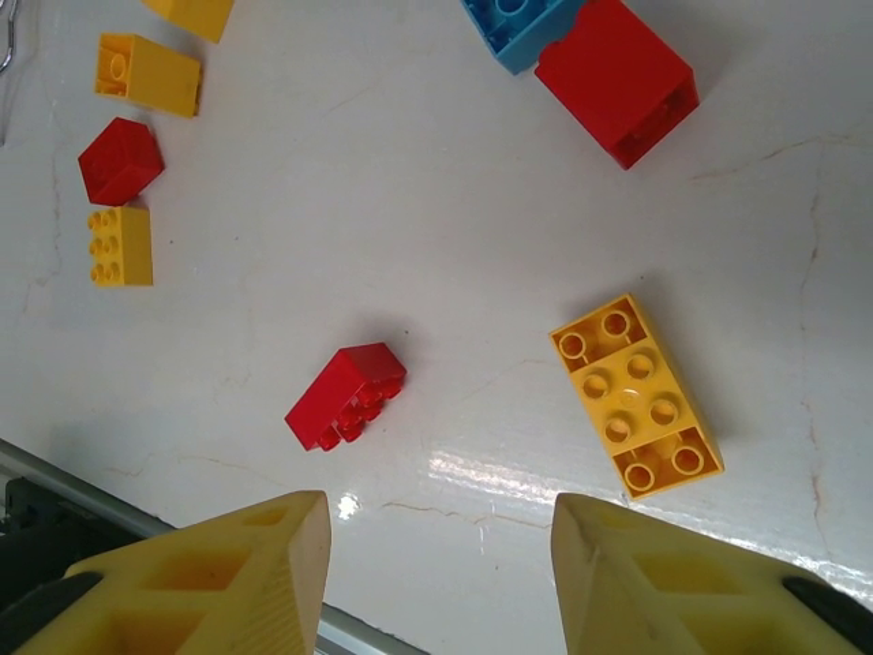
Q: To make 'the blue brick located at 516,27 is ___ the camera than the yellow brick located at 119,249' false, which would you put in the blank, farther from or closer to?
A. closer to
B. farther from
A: B.
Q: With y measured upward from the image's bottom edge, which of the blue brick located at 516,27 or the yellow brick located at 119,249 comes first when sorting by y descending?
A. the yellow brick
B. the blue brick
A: B.
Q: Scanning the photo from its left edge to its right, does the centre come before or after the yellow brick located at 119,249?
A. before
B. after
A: B.
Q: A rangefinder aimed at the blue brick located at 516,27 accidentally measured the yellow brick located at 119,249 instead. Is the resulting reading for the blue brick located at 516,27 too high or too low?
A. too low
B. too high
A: B.
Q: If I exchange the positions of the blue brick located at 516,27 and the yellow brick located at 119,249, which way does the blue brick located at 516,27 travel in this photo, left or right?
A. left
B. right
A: A.
